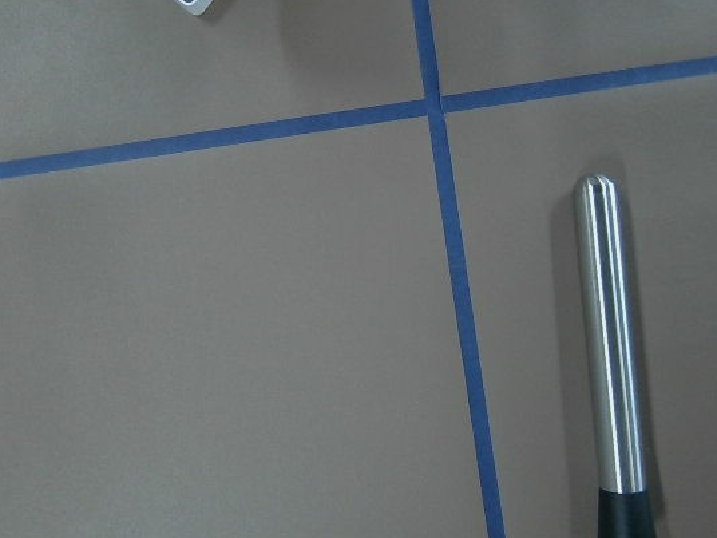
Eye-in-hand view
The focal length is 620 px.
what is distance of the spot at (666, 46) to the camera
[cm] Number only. 34.8
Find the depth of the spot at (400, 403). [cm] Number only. 35.8
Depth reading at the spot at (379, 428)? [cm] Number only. 35.9
